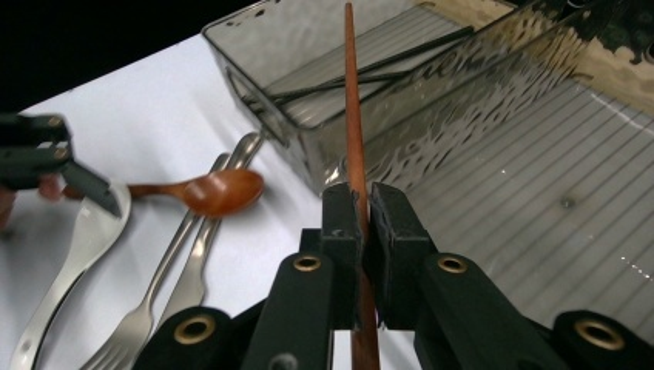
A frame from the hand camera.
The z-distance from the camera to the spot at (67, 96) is 14.3 in.
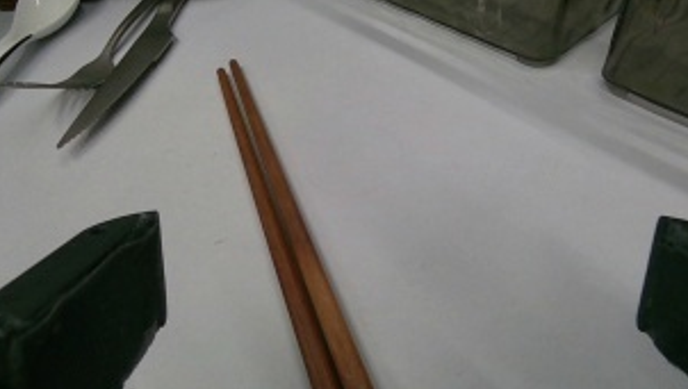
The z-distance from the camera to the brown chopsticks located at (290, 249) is 6.7 in.
